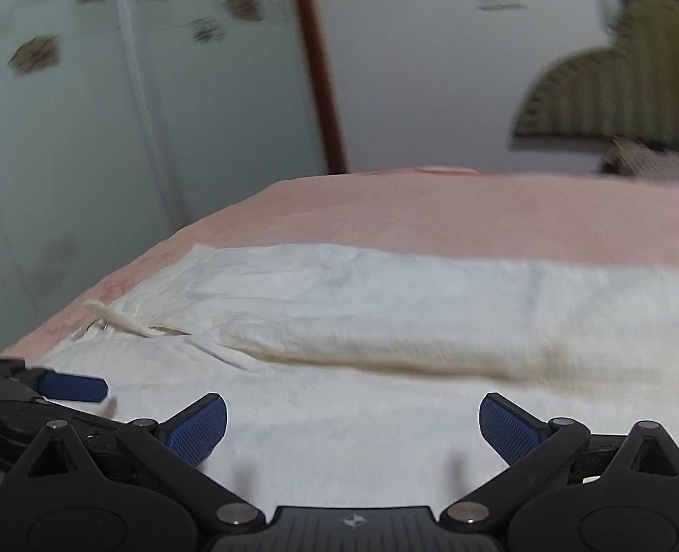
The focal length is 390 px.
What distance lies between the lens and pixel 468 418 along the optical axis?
0.198 m

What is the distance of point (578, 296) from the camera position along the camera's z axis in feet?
0.940

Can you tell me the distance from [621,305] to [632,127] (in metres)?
1.106

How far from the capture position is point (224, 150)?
1.150 m

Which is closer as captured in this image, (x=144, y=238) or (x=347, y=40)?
(x=144, y=238)

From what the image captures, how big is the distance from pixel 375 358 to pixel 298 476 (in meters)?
0.092

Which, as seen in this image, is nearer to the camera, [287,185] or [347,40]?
[287,185]

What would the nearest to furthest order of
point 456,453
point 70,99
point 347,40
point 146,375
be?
1. point 456,453
2. point 146,375
3. point 70,99
4. point 347,40

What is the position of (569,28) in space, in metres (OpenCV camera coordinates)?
(0.737, -0.842, 0.952)

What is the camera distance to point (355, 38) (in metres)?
1.355

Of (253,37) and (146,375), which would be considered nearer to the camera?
(146,375)

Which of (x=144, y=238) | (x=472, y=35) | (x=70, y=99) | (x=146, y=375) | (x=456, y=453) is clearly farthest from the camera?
(x=472, y=35)

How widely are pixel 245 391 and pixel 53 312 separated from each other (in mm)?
754

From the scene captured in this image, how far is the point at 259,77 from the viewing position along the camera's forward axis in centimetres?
124.4

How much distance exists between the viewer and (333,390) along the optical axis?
9.28 inches

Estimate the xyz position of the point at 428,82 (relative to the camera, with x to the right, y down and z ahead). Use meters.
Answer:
(0.318, -0.718, 1.308)

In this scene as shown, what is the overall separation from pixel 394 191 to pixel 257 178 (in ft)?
2.558

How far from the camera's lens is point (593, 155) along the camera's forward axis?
1090mm

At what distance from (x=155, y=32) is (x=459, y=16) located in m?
0.987

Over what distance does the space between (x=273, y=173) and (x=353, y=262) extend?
1.087 m

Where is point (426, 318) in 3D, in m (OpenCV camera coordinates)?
(0.061, 0.029, 0.271)

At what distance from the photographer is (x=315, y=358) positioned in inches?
10.25

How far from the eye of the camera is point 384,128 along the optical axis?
4.881ft
